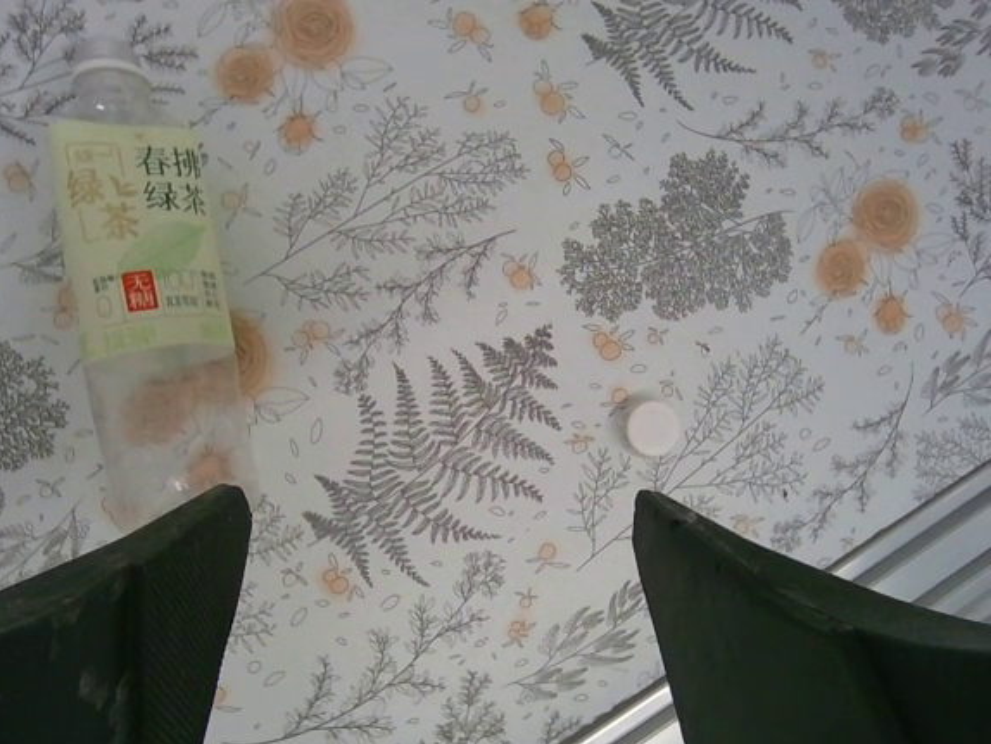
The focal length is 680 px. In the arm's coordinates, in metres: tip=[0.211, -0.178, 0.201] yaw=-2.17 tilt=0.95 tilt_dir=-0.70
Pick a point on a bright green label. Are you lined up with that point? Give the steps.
Bright green label: at (140, 258)
Going straight down, the gripper lands at: (391, 481)
Offset right in the picture ≈ -0.105 m
Offset up in the picture ≈ 0.092 m
Picture right, in the arm's axes = (cos(yaw), sin(yaw)) = (cos(-2.17), sin(-2.17)) = (-0.564, -0.826)
Picture up, in the arm's axes = (-sin(yaw), cos(yaw)) = (0.826, -0.564)
Move = offset right × picture right + offset up × picture up = -0.105 × (-0.564, -0.826) + 0.092 × (0.826, -0.564) = (0.135, 0.035) m
Goal = tip + move = (0.211, -0.178) + (0.135, 0.035) = (0.346, -0.143) m
Length of the move = √(0.135² + 0.035²) = 0.139 m
Lined up (within 0.02 m)? 0.139 ≥ 0.02, so no
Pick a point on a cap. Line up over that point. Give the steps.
Cap: at (95, 52)
Going straight down, the gripper lands at: (391, 481)
Offset right in the picture ≈ -0.131 m
Offset up in the picture ≈ 0.186 m
Picture right, in the arm's axes = (cos(yaw), sin(yaw)) = (cos(-2.17), sin(-2.17)) = (-0.564, -0.826)
Picture up, in the arm's axes = (-sin(yaw), cos(yaw)) = (0.826, -0.564)
Move = offset right × picture right + offset up × picture up = -0.131 × (-0.564, -0.826) + 0.186 × (0.826, -0.564) = (0.228, 0.003) m
Goal = tip + move = (0.211, -0.178) + (0.228, 0.003) = (0.439, -0.175) m
Length of the move = √(0.228² + 0.003²) = 0.228 m
Lined up before moving (within 0.02 m)? 0.228 ≥ 0.02, so no
